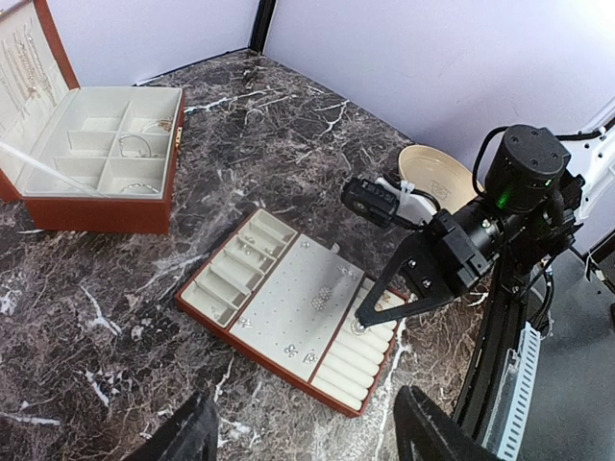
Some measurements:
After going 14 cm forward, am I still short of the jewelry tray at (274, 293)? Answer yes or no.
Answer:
yes
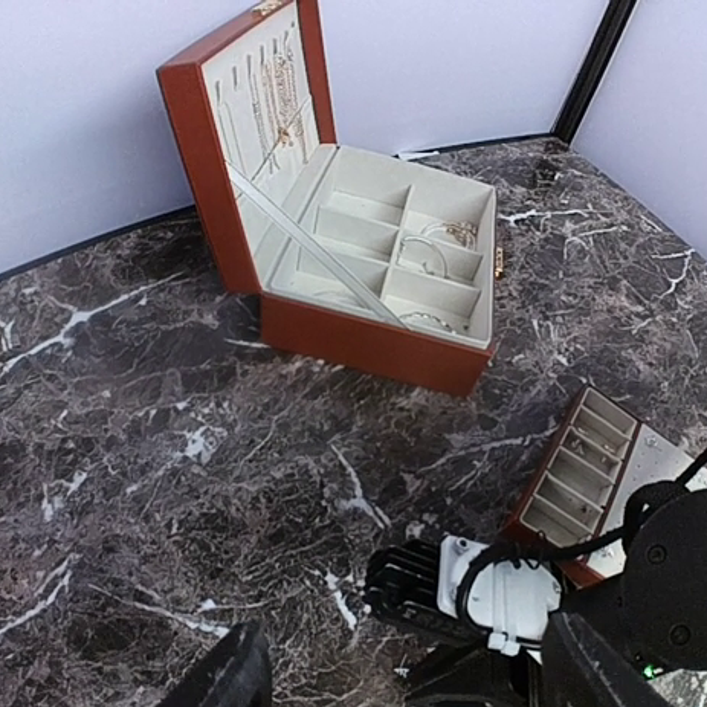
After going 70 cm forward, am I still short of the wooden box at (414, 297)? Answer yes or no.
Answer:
no
